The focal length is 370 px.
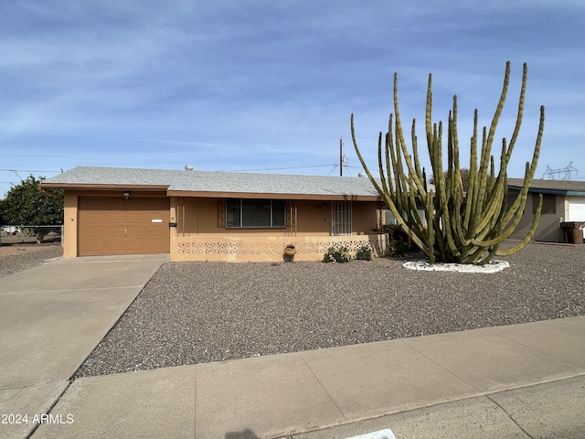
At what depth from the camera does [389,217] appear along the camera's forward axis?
669 inches

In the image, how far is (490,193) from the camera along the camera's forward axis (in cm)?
1045

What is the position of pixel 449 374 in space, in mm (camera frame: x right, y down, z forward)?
(1647, 1628, 3918)

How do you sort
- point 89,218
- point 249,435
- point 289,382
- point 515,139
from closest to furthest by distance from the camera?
point 249,435, point 289,382, point 515,139, point 89,218

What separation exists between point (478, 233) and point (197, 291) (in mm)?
7640

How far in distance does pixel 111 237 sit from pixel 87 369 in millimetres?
10942

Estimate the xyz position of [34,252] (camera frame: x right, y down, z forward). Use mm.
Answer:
(-10960, 1416, 15828)

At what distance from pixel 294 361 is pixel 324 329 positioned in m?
1.22

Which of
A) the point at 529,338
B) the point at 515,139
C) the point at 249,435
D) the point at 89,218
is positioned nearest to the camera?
the point at 249,435

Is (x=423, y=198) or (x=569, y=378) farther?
(x=423, y=198)

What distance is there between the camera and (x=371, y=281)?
9008 millimetres

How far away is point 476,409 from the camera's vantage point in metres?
3.29

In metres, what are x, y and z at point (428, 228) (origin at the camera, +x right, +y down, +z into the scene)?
(3.88, 0.25, 10.66)

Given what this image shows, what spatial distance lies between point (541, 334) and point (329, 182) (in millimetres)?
12690

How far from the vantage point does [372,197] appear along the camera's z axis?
14828mm

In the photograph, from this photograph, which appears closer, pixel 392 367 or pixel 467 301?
pixel 392 367

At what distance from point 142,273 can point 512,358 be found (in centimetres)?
865

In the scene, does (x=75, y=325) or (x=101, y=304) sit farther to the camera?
(x=101, y=304)

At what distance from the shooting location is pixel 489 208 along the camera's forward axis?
10.2m

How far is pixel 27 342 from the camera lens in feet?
15.7

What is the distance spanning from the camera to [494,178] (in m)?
11.1

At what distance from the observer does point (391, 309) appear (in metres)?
6.45

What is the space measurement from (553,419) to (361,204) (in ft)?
44.0
